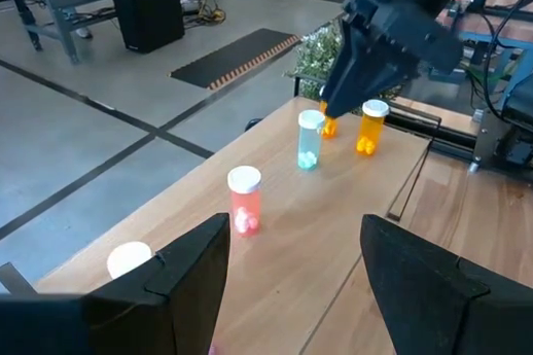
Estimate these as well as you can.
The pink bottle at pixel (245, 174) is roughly 0.9 inches across.
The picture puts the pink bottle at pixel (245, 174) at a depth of 10.6 inches.
